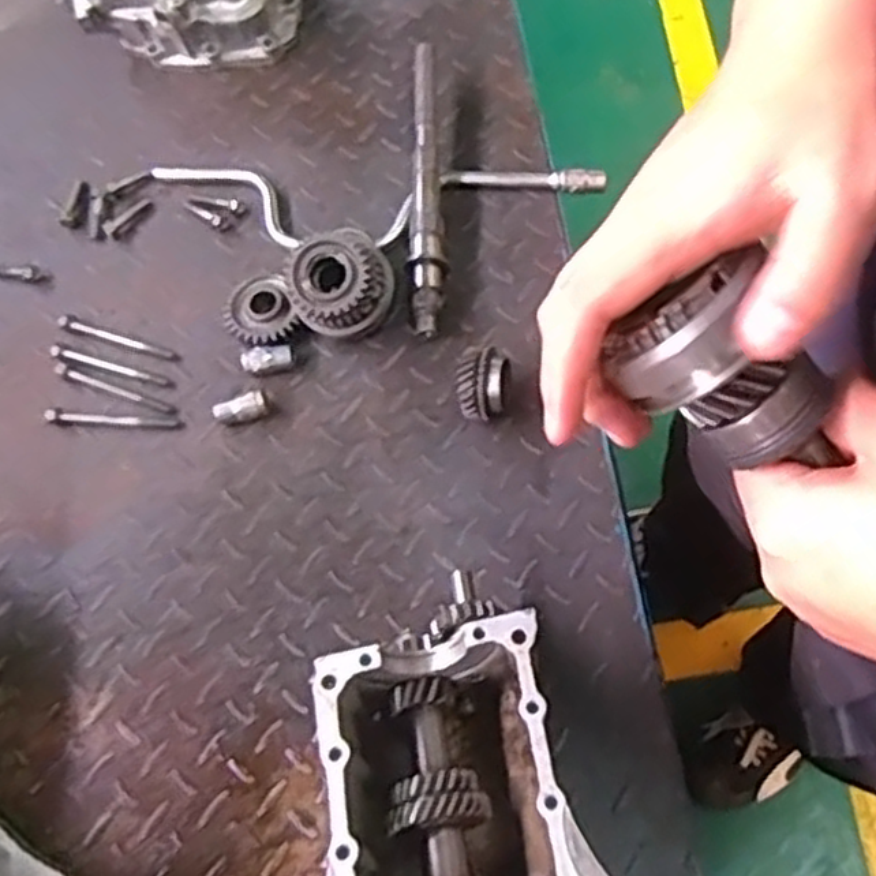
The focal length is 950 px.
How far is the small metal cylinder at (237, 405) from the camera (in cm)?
75.2
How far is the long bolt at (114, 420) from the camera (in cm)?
75.9
